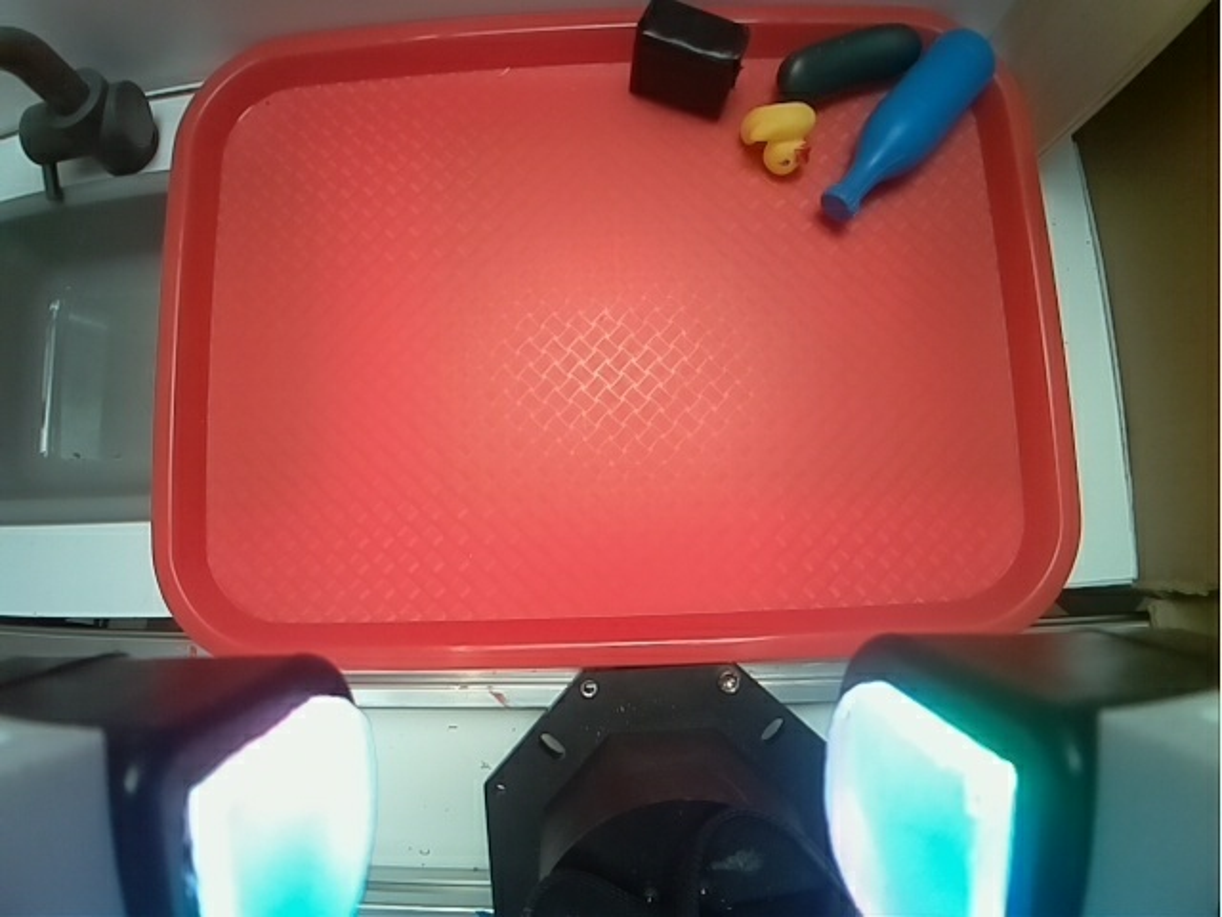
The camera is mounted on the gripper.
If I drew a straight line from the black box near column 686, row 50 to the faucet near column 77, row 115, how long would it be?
30.3 cm
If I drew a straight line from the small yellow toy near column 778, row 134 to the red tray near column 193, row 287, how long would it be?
28.9 cm
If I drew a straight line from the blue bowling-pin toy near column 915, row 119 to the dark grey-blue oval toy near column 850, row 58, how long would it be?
4.4 cm
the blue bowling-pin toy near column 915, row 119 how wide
3.4 cm
